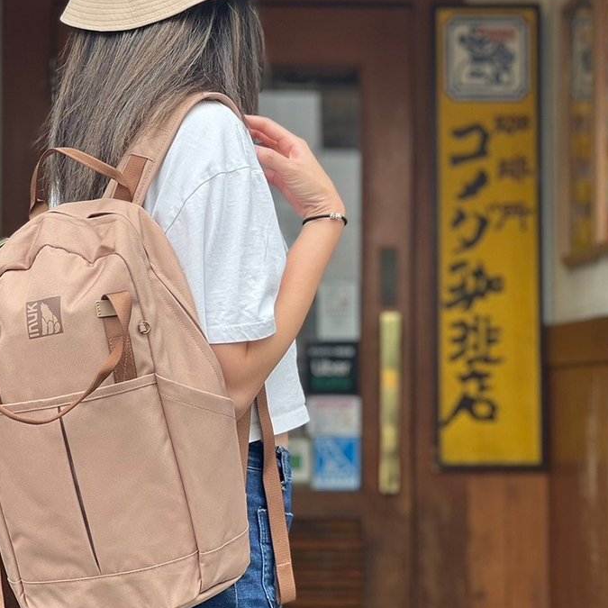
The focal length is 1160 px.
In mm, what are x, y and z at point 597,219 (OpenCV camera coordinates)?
(803, -231, 3174)

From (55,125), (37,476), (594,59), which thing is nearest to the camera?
(37,476)

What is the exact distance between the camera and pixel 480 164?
3.60 metres

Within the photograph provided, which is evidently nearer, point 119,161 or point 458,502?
point 119,161

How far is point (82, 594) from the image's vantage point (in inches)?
47.7

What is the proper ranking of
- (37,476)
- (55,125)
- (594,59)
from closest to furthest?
(37,476) < (55,125) < (594,59)

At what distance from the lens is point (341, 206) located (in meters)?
1.44

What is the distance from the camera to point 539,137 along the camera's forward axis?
11.8 feet

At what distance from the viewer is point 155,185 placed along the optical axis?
130 centimetres

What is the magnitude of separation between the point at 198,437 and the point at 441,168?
2.51 m

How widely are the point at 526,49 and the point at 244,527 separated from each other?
105 inches

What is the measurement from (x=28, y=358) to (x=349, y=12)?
105 inches

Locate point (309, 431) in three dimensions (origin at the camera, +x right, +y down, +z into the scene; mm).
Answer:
(17, 396, 3605)

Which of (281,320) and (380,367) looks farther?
(380,367)

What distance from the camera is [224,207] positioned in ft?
4.15

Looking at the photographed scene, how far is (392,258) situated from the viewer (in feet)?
11.9

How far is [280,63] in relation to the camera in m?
3.63

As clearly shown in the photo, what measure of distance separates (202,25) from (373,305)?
2.26 meters

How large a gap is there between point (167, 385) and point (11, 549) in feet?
0.89

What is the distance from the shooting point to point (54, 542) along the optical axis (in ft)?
3.98

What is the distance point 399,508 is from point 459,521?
191mm

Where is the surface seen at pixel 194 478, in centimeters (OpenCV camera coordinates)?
(-11, 18, 120)

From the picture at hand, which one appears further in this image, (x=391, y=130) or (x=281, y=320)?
(x=391, y=130)
